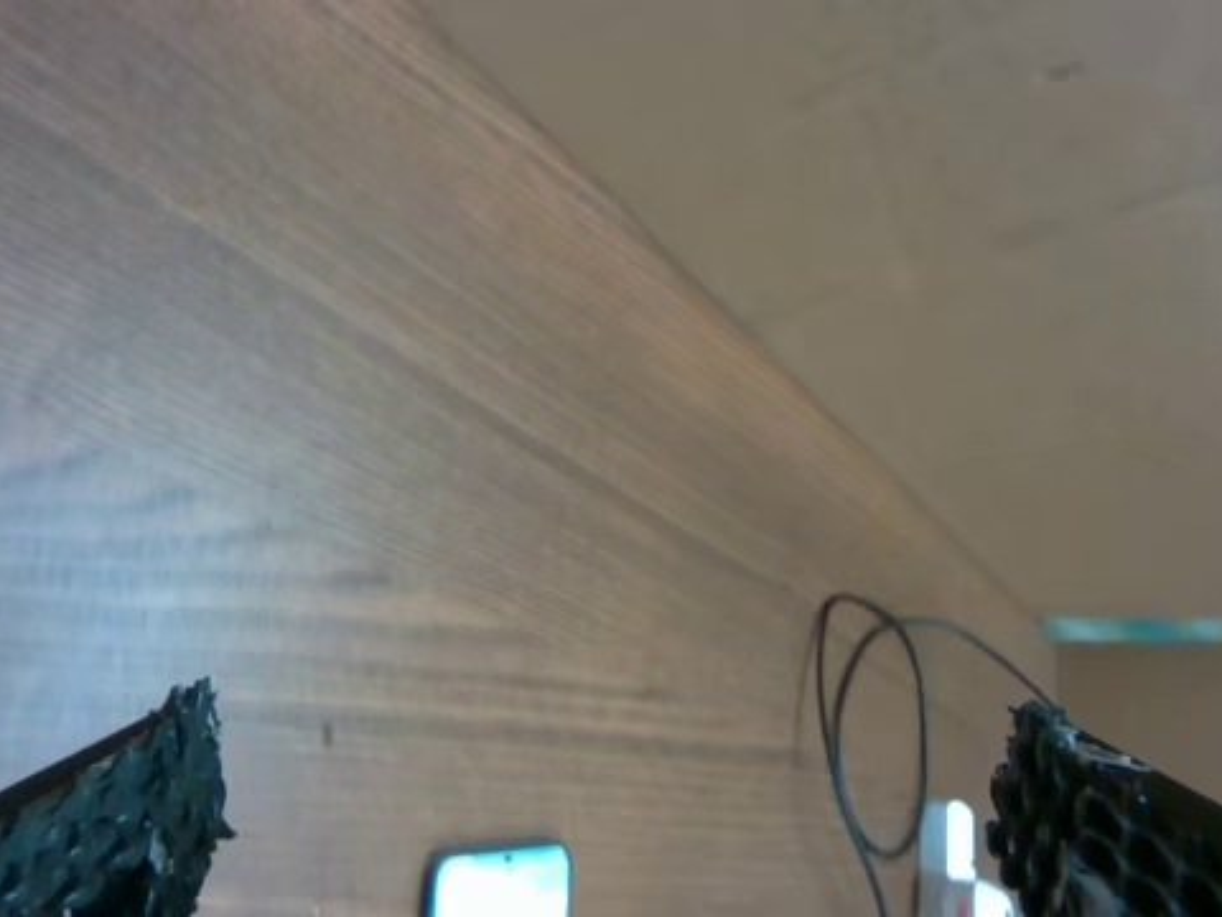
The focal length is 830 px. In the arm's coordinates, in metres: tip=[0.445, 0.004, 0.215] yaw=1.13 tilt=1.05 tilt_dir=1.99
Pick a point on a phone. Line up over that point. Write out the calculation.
Phone: at (487, 880)
Spot straight below the gripper: (31, 699)
Gap right in the image ≈ 0.170 m
Gap up in the image ≈ -0.072 m
Image right, in the arm's axes = (cos(yaw), sin(yaw)) = (cos(1.13), sin(1.13)) = (0.427, 0.904)
Image up, in the arm's axes = (-sin(yaw), cos(yaw)) = (-0.904, 0.427)
Move = gap right × image right + gap up × image up = 0.170 × (0.427, 0.904) + (-0.072) × (-0.904, 0.427) = (0.138, 0.123) m
New position = tip + move = (0.445, 0.004) + (0.138, 0.123) = (0.583, 0.127) m
Distance to move = √(0.138² + 0.123²) = 0.185 m
Already lined up (within 0.02 m)? 0.185 ≥ 0.02, so no
